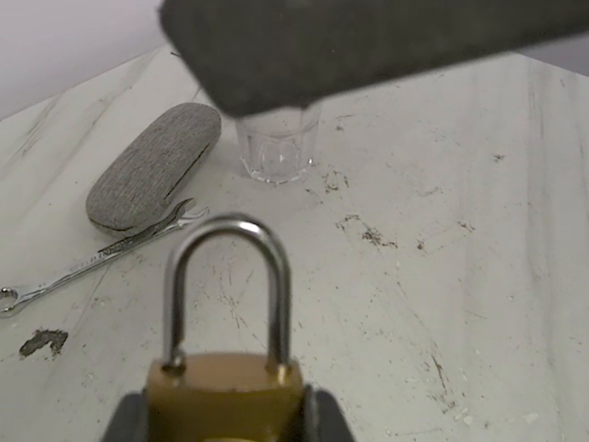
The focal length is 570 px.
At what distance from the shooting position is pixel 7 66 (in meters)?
0.57

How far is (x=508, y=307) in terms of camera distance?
0.43 metres

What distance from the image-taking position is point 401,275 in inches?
17.71

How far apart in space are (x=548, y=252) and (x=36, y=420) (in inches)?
14.69

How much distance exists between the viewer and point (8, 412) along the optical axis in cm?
36.4

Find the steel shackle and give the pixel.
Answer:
(229,282)

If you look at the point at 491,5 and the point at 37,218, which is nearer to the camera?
the point at 491,5

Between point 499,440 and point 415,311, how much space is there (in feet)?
0.29

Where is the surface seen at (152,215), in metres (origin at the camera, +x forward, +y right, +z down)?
(0.460, -0.116, -0.006)

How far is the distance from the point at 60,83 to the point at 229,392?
0.62 meters

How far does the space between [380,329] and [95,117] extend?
0.36 m

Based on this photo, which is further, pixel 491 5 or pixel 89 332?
pixel 89 332

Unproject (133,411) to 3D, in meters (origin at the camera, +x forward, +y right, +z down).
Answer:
(0.091, -0.025, 0.026)

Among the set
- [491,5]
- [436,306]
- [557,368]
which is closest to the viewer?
[491,5]

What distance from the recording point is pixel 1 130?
0.56 metres

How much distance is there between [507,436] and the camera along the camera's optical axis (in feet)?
1.21

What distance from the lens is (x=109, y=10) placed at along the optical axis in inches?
24.99

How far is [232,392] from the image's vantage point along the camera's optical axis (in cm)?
9.5
